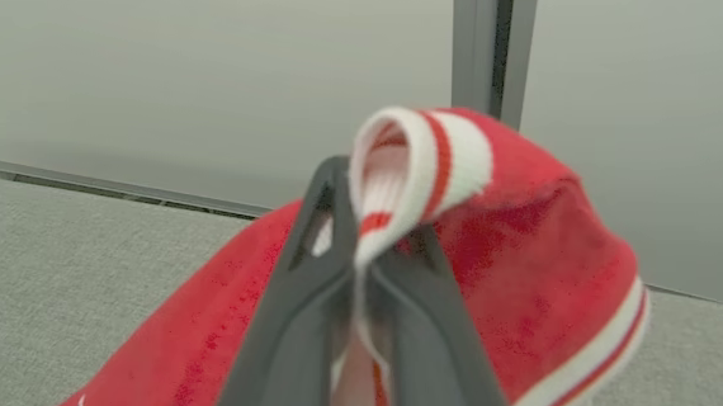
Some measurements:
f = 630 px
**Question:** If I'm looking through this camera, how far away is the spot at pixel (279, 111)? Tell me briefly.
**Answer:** Approximately 64.9 cm.

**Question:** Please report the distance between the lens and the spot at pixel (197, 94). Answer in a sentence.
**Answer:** It's 66.8 cm away.

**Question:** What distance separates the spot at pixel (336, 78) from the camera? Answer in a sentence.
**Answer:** It's roughly 59.9 cm from the lens.

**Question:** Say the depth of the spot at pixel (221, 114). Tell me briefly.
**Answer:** Looks like 67.9 cm.

